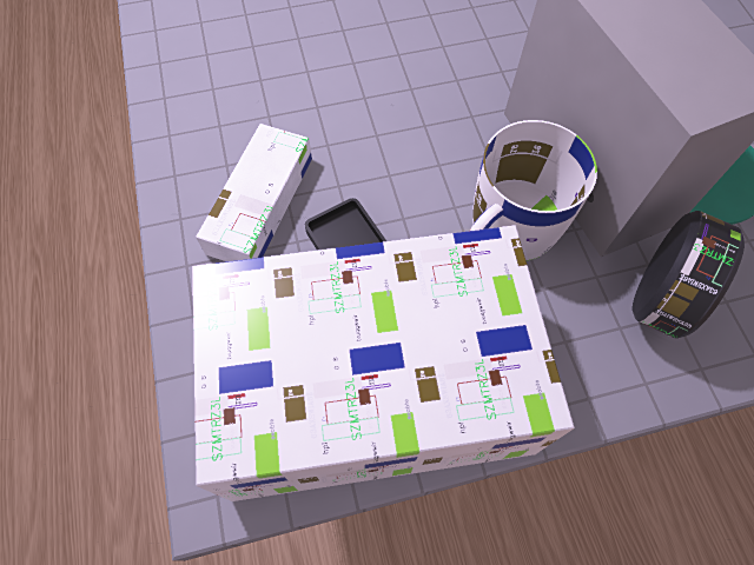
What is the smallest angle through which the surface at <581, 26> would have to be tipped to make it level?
90 deg.

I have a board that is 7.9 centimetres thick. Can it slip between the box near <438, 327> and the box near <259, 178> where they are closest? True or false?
False.

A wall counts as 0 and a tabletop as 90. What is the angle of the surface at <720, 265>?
74 deg.

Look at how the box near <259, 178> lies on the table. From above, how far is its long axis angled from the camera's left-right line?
70 deg.

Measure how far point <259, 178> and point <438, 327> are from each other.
20.2 centimetres.

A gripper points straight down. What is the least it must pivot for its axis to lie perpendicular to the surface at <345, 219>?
0 deg.

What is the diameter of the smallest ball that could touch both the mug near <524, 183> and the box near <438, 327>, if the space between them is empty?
0.9 centimetres.

